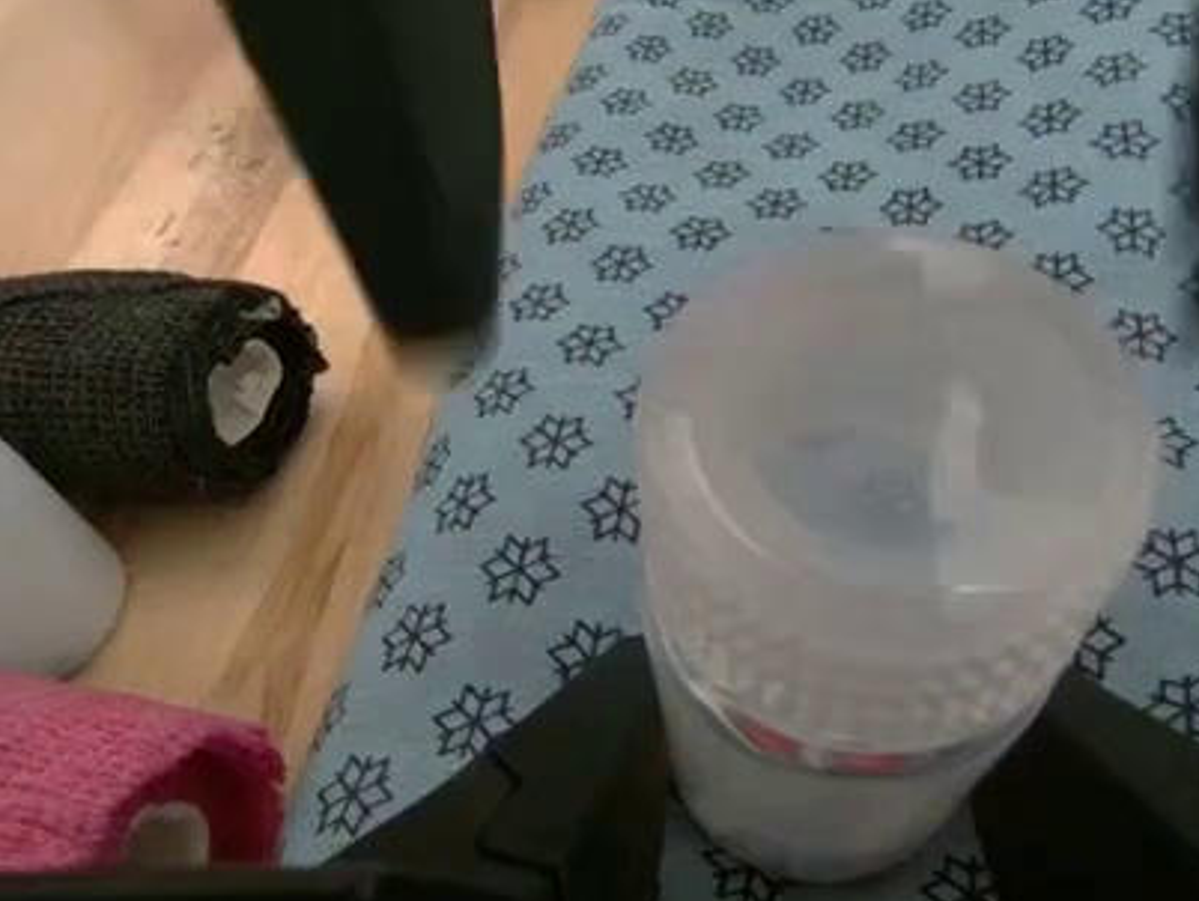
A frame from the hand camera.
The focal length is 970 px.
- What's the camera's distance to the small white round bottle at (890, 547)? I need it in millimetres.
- Around 64 millimetres.
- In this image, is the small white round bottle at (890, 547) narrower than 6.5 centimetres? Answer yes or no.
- Yes
